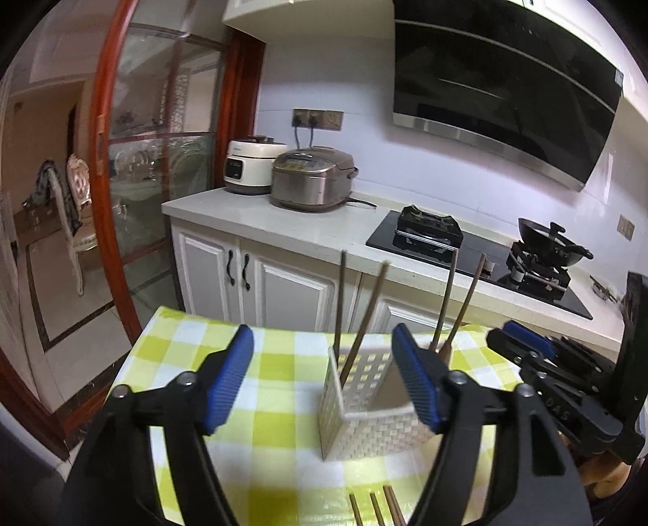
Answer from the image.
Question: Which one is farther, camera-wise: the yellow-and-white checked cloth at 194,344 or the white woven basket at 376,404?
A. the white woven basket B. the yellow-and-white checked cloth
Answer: B.

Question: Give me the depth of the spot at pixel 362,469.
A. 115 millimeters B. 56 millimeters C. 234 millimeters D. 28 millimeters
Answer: C.

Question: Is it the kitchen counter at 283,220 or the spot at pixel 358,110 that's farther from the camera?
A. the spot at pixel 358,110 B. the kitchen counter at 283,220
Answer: A.

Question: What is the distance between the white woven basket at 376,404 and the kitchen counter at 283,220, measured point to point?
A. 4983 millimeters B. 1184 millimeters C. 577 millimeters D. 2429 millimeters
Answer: C.

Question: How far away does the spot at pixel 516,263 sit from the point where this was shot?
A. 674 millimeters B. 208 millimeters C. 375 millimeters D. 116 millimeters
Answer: A.

